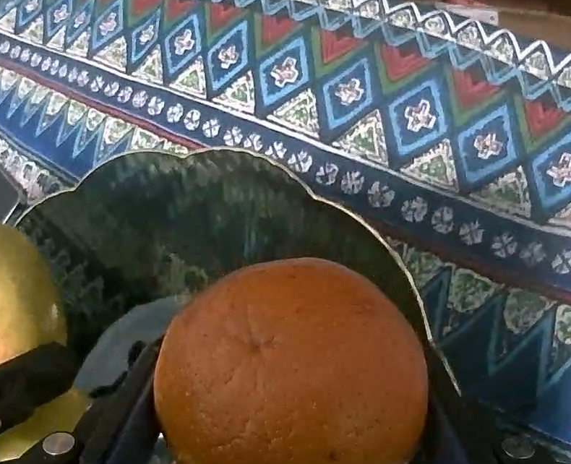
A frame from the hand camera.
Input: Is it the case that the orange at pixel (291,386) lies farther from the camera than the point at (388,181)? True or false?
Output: false
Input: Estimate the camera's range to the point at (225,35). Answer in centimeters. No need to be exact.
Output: Its depth is about 23 centimeters.
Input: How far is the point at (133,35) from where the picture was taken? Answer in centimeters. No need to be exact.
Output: The point at (133,35) sits about 26 centimeters away.
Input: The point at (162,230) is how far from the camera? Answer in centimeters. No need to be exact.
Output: The point at (162,230) sits about 22 centimeters away.
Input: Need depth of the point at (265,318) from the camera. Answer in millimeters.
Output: 87 millimeters.
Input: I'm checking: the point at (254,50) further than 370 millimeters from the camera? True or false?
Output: false
